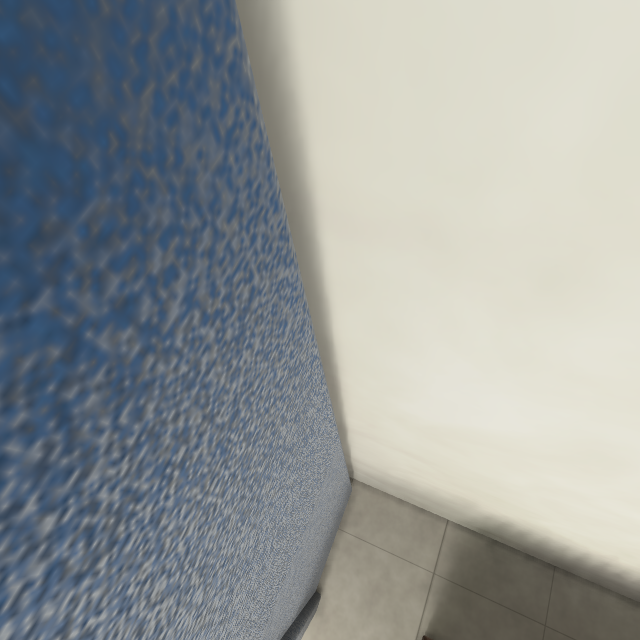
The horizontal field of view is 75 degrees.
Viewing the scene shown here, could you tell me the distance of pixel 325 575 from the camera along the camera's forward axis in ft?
7.870

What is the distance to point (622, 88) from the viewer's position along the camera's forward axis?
215mm

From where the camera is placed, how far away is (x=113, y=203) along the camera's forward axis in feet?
0.528

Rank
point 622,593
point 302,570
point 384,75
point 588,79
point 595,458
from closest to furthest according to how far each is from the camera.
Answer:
point 588,79 < point 384,75 < point 595,458 < point 302,570 < point 622,593

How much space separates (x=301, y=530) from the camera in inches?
38.31

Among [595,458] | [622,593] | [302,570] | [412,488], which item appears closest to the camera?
[595,458]

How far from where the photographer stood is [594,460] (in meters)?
0.686

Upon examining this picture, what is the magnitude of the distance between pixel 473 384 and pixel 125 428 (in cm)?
51.9

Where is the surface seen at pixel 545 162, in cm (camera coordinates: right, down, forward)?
(14.4, -10.1, 26.7)

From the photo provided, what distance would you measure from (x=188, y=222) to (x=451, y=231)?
232 mm

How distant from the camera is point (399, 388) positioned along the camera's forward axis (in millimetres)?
765

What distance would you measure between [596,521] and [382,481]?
1.196 meters

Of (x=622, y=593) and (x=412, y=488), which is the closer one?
(x=412, y=488)

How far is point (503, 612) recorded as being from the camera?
2.250 m

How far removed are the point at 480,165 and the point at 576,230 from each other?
87mm

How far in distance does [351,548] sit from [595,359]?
2397 mm

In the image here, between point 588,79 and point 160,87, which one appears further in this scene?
point 588,79

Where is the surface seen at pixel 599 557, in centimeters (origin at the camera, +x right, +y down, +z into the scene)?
(99.8, 84.8, 149.2)

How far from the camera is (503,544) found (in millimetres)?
2389

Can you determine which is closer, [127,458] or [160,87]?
[160,87]

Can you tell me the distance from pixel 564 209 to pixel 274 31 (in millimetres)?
227

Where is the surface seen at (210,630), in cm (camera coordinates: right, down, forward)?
(-13.0, 36.9, 49.6)

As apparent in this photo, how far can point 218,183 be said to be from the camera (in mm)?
222
